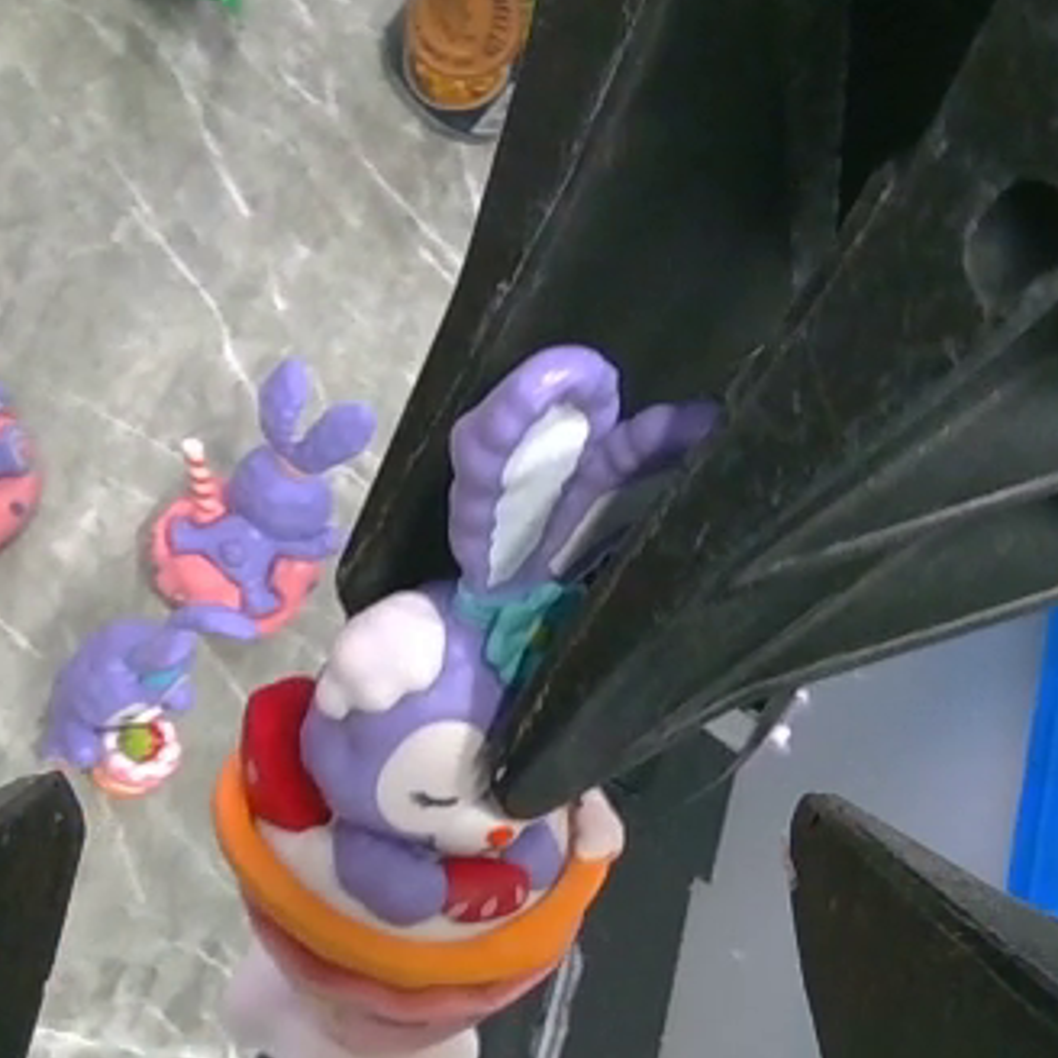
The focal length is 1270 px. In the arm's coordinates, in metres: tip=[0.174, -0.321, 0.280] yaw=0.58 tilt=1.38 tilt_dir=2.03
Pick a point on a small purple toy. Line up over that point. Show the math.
Small purple toy: pixel (127, 675)
Where the gripper would land: (426, 815)
Offset right in the image ≈ 0.017 m (as if seen from straight overhead; perspective puts the point's pixel left of the landing spot)
Offset up in the image ≈ 0.107 m
Image right, in the arm's axes = (cos(yaw), sin(yaw)) = (cos(0.58), sin(0.58)) = (0.836, 0.548)
Image up, in the arm's axes = (-sin(yaw), cos(yaw)) = (-0.548, 0.836)
Move = offset right × image right + offset up × image up = 0.017 × (0.836, 0.548) + 0.107 × (-0.548, 0.836) = (-0.044, 0.099) m
Goal = tip + move = (0.174, -0.321) + (-0.044, 0.099) = (0.130, -0.222) m
Length of the move = √((-0.044)² + 0.099²) = 0.108 m
Lined up to begin with (within 0.02 m)? 0.108 ≥ 0.02, so no
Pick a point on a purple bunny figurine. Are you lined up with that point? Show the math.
Purple bunny figurine: pixel (246, 543)
Where the gripper would land: (426, 815)
Offset right in the image ≈ 0.056 m (as if seen from straight overhead; perspective puts the point's pixel left of the landing spot)
Offset up in the image ≈ 0.177 m
Image right, in the arm's axes = (cos(yaw), sin(yaw)) = (cos(0.58), sin(0.58)) = (0.836, 0.548)
Image up, in the arm's axes = (-sin(yaw), cos(yaw)) = (-0.548, 0.836)
Move = offset right × image right + offset up × image up = 0.056 × (0.836, 0.548) + 0.177 × (-0.548, 0.836) = (-0.050, 0.179) m
Goal = tip + move = (0.174, -0.321) + (-0.050, 0.179) = (0.124, -0.142) m
Length of the move = √((-0.050)² + 0.179²) = 0.186 m
Lined up (within 0.02 m)? 0.186 ≥ 0.02, so no
